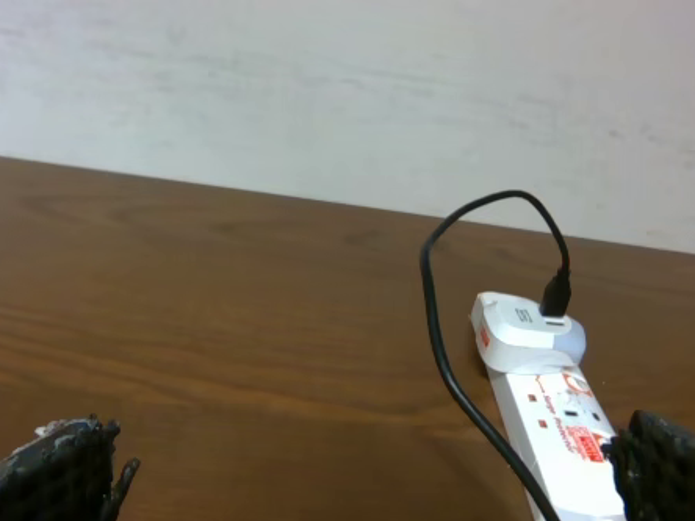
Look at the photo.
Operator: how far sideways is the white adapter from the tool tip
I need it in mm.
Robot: 116 to the right
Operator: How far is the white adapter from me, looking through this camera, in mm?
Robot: 334
